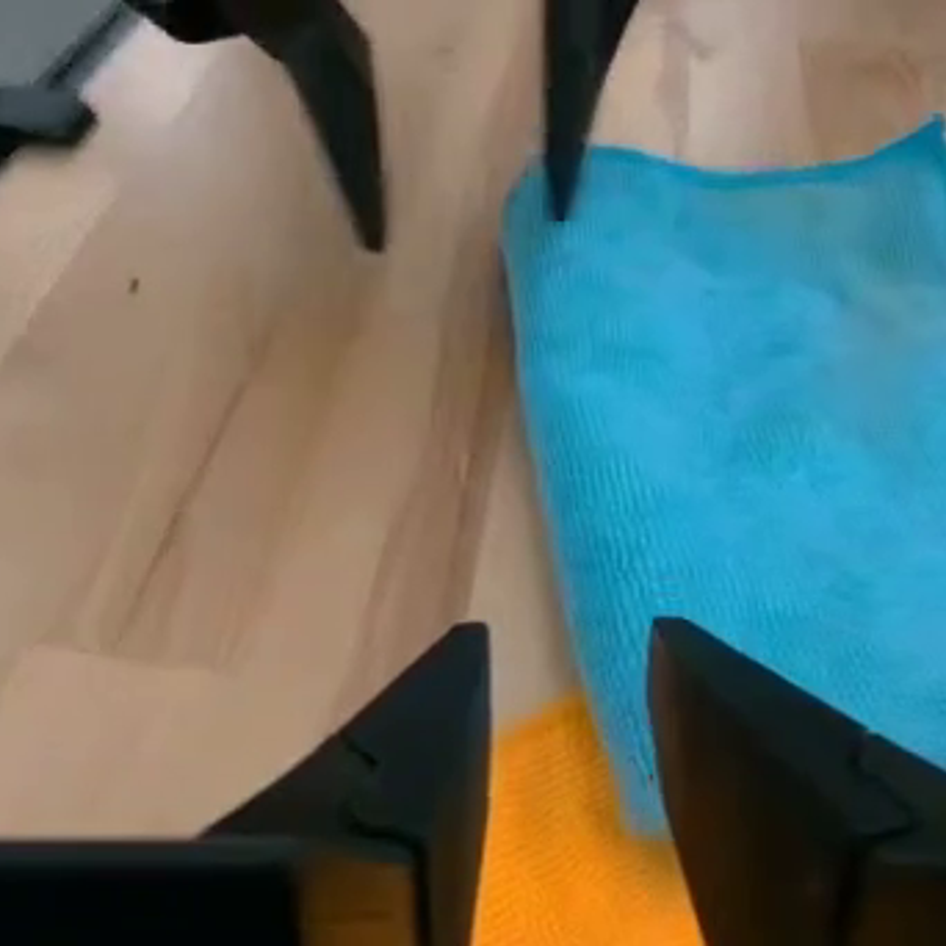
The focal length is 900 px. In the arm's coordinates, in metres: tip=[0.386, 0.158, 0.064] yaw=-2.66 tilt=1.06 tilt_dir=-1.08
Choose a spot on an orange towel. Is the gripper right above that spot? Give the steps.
Orange towel: at (582, 908)
Going straight down, the gripper lands at: (539, 855)
Error right in the picture ≈ 0.007 m
Error up in the picture ≈ -0.010 m
Picture right, in the arm's axes = (cos(yaw), sin(yaw)) = (cos(-2.66), sin(-2.66)) = (-0.886, -0.463)
Picture up, in the arm's axes = (-sin(yaw), cos(yaw)) = (0.463, -0.886)
Move = error right × picture right + error up × picture up = 0.007 × (-0.886, -0.463) + (-0.010) × (0.463, -0.886) = (-0.011, 0.006) m
New position = tip + move = (0.386, 0.158) + (-0.011, 0.006) = (0.375, 0.164) m
Length of the move = √((-0.011)² + 0.006²) = 0.013 m
Lined up (within 0.02 m)? 0.013 < 0.02, so yes
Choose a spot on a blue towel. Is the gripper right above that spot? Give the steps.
Blue towel: at (842, 479)
Going straight down, the gripper lands at: (539, 855)
Error right in the picture ≈ 0.078 m
Error up in the picture ≈ 0.091 m
Picture right, in the arm's axes = (cos(yaw), sin(yaw)) = (cos(-2.66), sin(-2.66)) = (-0.886, -0.463)
Picture up, in the arm's axes = (-sin(yaw), cos(yaw)) = (0.463, -0.886)
Move = error right × picture right + error up × picture up = 0.078 × (-0.886, -0.463) + 0.091 × (0.463, -0.886) = (-0.027, -0.117) m
New position = tip + move = (0.386, 0.158) + (-0.027, -0.117) = (0.359, 0.041) m
Length of the move = √((-0.027)² + (-0.117)²) = 0.120 m
Lined up (within 0.02 m)? 0.120 ≥ 0.02, so no
